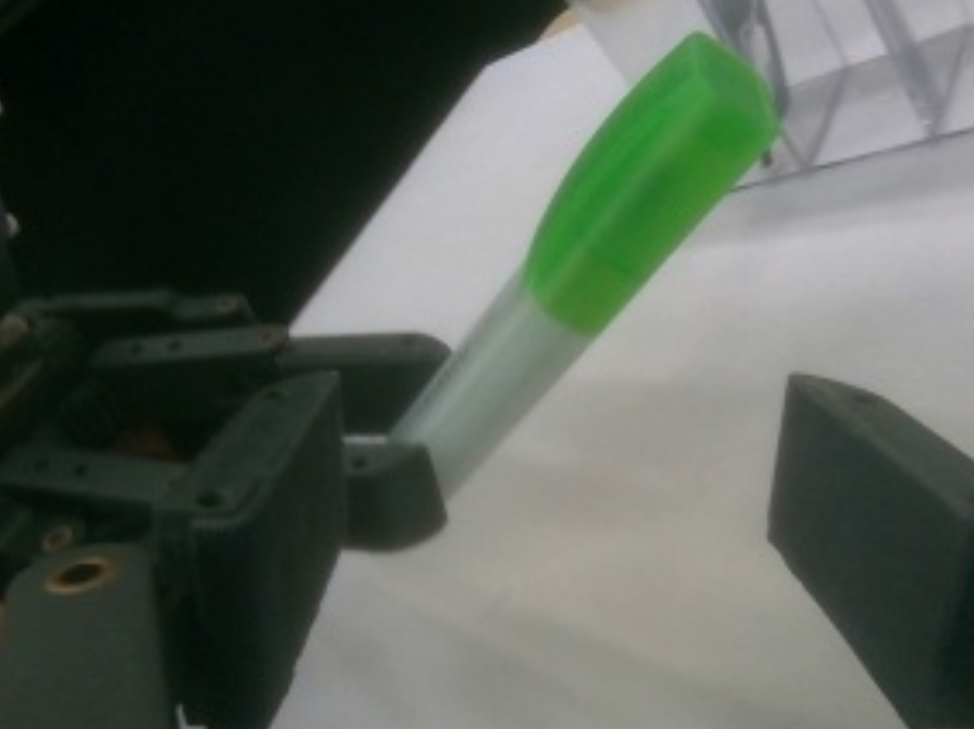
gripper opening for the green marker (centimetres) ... 1.6
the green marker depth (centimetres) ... 9.0
